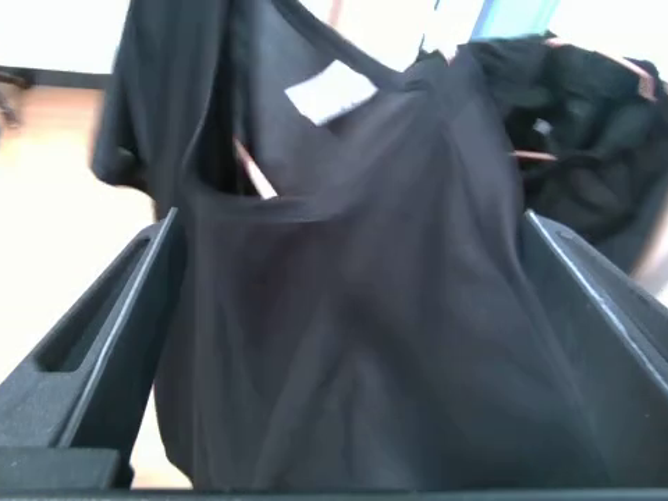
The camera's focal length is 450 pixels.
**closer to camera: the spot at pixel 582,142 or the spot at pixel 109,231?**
the spot at pixel 582,142

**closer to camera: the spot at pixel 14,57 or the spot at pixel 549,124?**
the spot at pixel 549,124

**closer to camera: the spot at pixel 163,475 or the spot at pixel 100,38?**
the spot at pixel 163,475

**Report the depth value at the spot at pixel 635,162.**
about 538 mm

